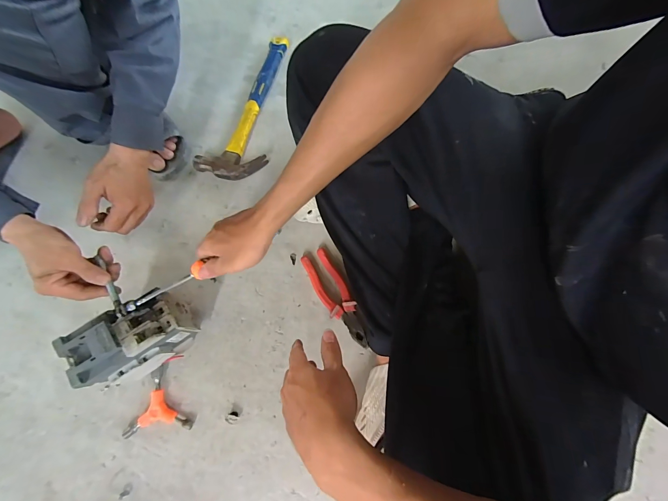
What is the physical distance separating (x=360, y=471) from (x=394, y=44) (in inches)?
13.53

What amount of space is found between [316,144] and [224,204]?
337 millimetres

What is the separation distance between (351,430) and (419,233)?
0.29 metres

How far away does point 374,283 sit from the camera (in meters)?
0.44

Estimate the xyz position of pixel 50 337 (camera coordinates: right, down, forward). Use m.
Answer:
(-0.500, 0.153, 0.535)

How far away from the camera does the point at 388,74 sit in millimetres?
259

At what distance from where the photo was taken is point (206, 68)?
0.65 meters

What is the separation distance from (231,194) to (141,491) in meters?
0.50

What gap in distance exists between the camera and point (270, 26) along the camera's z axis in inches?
26.45

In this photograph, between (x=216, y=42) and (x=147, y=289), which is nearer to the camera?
(x=147, y=289)

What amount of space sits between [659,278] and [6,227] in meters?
0.68

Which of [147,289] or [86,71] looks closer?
[86,71]

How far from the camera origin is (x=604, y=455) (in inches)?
11.81

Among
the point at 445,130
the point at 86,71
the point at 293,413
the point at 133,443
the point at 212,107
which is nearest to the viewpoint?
the point at 293,413

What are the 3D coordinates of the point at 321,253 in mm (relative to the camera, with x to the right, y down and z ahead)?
(-22, 6, 534)

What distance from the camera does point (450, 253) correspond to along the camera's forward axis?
455 millimetres

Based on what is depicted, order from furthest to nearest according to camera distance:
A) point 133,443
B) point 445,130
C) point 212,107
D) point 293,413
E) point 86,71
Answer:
point 212,107
point 133,443
point 86,71
point 445,130
point 293,413

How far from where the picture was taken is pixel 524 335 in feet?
1.05

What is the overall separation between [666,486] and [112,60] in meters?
0.99

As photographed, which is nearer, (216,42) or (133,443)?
(133,443)

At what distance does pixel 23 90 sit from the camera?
331 millimetres

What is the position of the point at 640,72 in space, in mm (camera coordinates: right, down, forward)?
(198, -115, 196)

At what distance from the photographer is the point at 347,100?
0.27 meters
